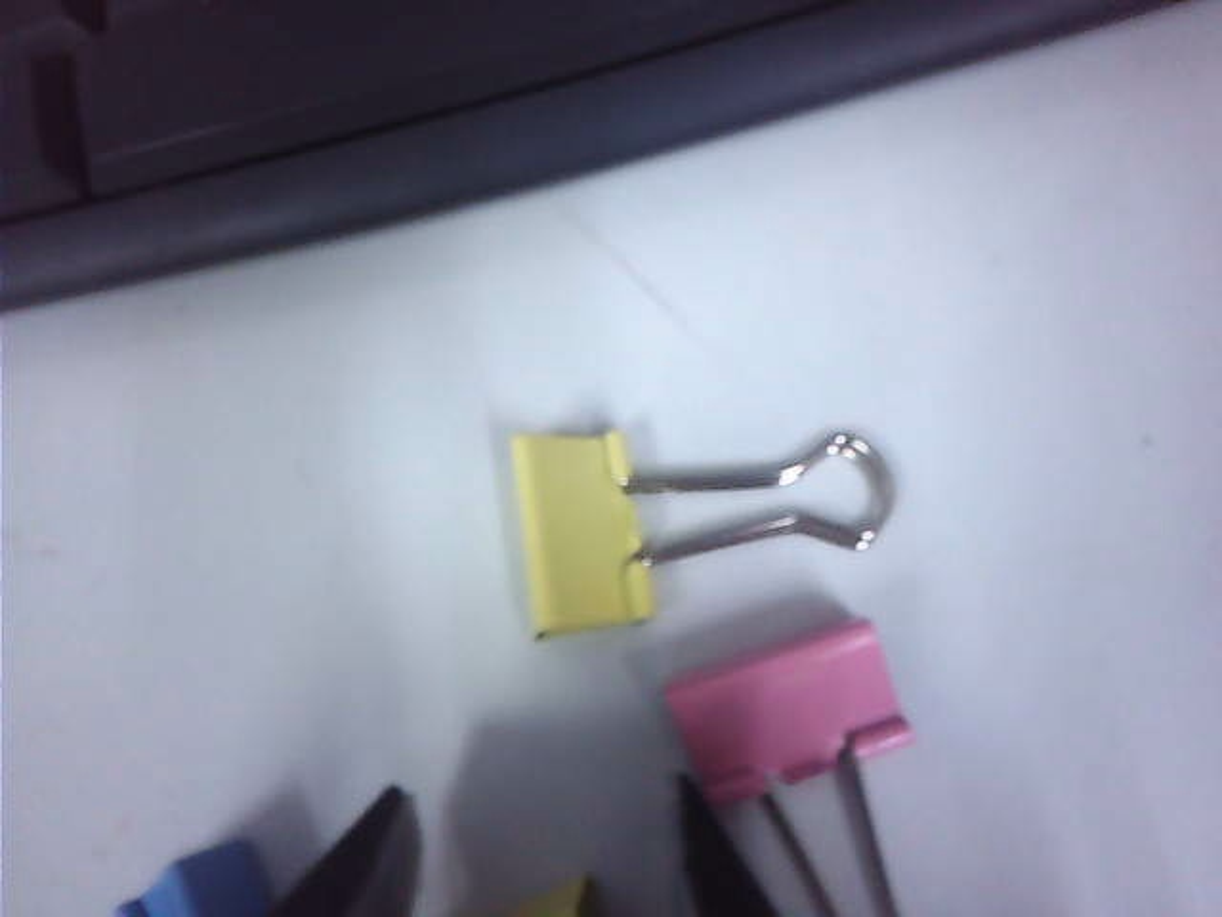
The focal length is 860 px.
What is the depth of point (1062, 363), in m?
0.105
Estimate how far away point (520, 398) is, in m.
0.115
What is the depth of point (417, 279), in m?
0.122
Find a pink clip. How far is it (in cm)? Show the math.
Location: (770, 715)
Edge pixels: (687, 748), (889, 677)
Apparent span = √((889 - 687)² + (748 - 677)²) = 214 px
Actual span ≈ 2.4 cm
Depth = focal length × actual span / apparent span = 860 × 2.4 / 214 = 9.6 cm
